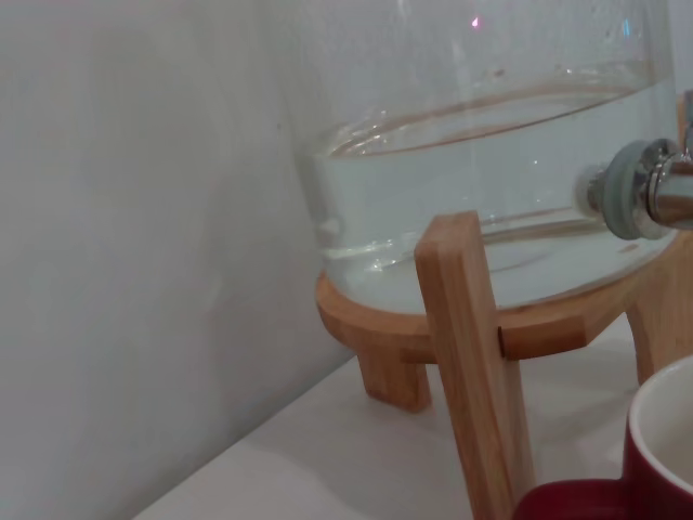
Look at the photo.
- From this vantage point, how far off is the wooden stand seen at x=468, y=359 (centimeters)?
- Roughly 19.4 centimeters from the viewpoint.
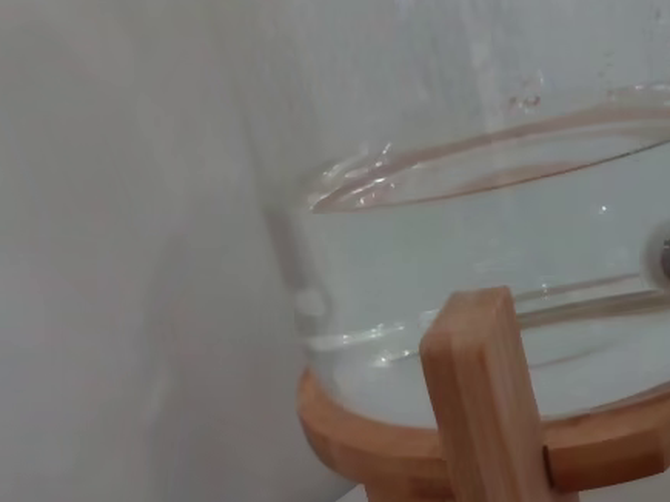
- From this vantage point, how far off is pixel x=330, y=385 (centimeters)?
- Roughly 27.1 centimeters from the viewpoint.
